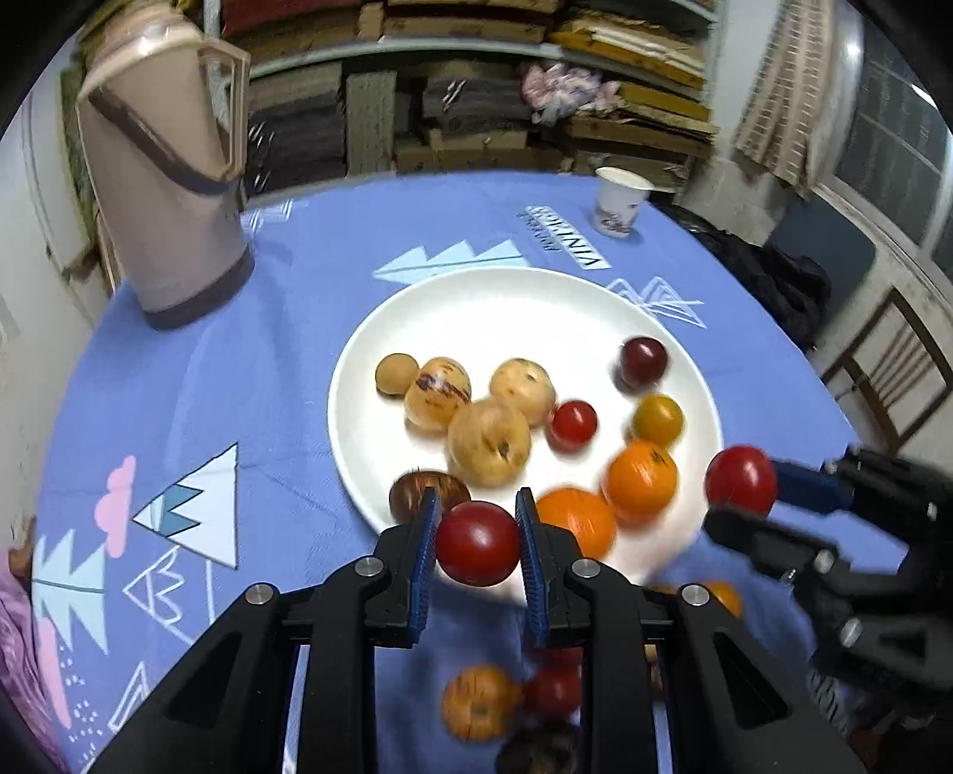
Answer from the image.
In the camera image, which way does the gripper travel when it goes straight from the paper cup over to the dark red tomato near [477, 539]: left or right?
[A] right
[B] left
[B] left
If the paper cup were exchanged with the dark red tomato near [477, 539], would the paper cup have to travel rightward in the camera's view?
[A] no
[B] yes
[A] no
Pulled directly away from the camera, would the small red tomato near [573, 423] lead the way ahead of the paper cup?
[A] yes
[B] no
[B] no
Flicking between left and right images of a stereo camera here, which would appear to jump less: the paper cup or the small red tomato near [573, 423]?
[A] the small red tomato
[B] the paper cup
[B] the paper cup
